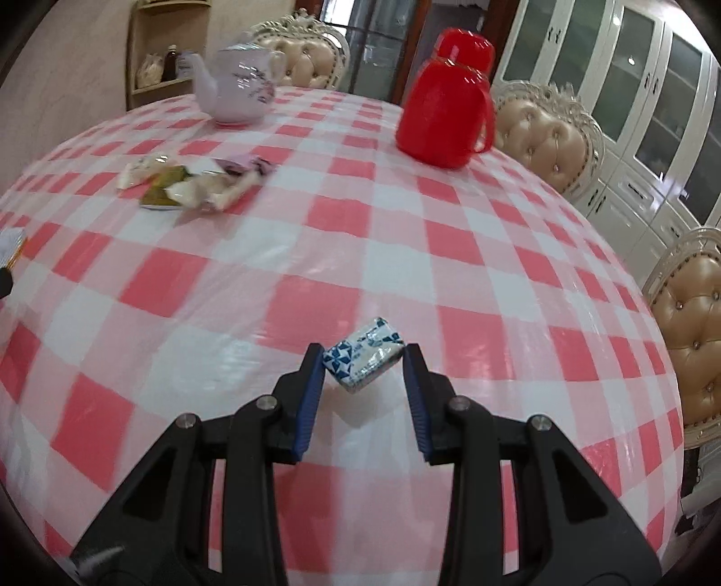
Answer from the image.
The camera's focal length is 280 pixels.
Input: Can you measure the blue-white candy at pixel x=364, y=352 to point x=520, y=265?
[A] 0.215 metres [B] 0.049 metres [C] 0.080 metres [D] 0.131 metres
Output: [A]
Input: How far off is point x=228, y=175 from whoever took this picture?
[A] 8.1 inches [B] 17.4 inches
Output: [A]
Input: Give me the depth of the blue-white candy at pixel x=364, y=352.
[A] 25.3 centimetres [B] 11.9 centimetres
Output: [B]
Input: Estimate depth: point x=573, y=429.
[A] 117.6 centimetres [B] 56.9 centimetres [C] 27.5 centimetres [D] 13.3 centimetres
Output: [D]
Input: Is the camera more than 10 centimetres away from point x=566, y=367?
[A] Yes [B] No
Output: [A]
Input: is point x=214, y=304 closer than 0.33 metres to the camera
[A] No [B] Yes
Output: [B]
